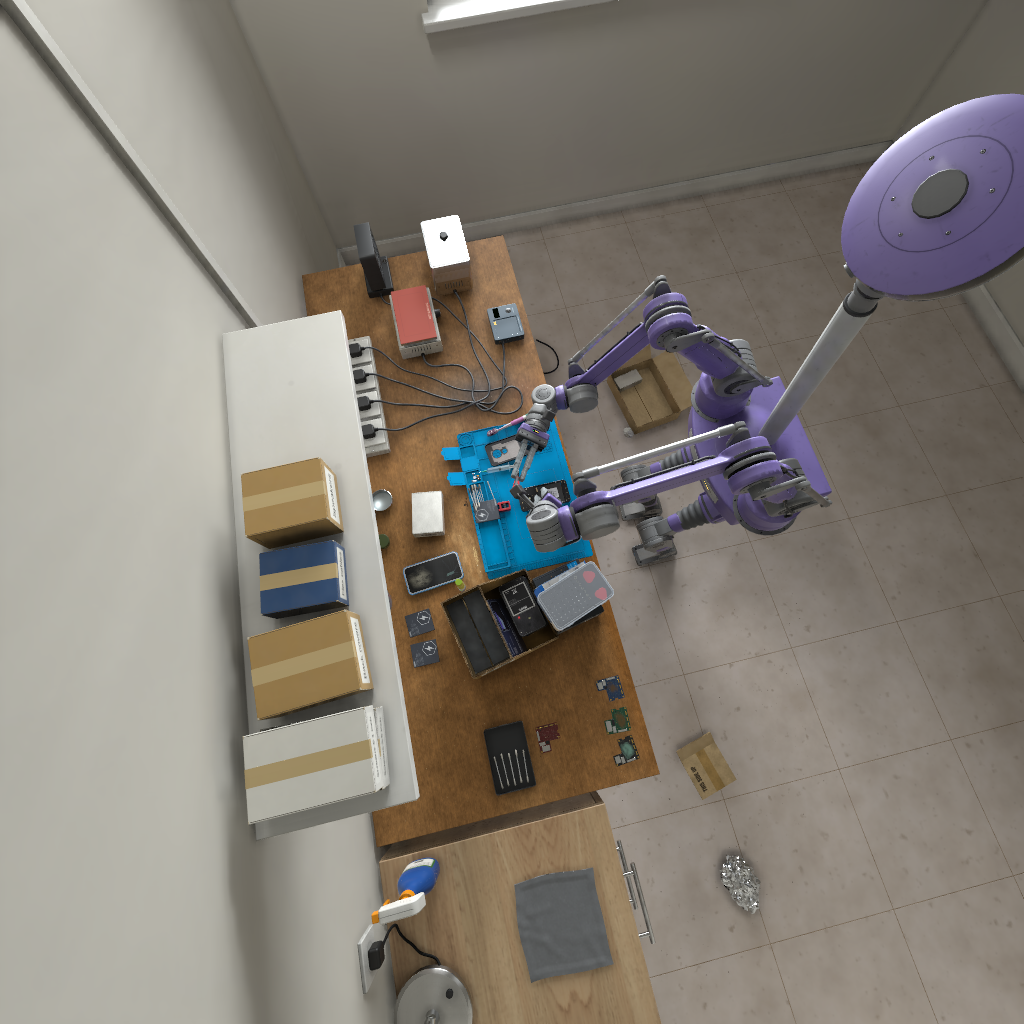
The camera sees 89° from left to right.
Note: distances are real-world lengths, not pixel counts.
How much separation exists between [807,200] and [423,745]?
3247 mm

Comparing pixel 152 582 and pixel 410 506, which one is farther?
pixel 410 506

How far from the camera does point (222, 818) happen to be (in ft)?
2.26

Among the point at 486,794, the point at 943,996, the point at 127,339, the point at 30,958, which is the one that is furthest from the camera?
the point at 943,996

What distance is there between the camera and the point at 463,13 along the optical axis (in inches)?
70.24

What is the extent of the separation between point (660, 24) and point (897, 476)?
2.08 m

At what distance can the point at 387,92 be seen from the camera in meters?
1.99

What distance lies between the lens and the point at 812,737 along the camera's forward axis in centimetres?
195.1

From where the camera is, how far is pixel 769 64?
2.23 m

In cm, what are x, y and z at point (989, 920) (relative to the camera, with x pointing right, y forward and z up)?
(163.9, 176.5, -140.2)

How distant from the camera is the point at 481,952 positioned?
1.15m

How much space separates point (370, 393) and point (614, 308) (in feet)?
5.04

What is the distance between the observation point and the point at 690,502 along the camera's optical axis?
7.378 ft

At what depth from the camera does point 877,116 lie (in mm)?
2596

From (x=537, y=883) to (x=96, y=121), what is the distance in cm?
162.8

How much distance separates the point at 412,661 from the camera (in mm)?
1341

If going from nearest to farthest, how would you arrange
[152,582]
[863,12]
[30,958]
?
[30,958], [152,582], [863,12]

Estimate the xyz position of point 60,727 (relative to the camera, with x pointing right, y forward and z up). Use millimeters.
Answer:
(-424, 483, -202)

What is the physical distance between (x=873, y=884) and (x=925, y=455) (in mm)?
1735

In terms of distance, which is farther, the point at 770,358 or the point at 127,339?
the point at 770,358

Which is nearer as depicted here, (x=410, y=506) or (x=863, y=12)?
(x=410, y=506)

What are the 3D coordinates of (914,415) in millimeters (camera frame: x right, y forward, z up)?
(1846, 2358, 443)

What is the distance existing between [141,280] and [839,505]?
2.48m
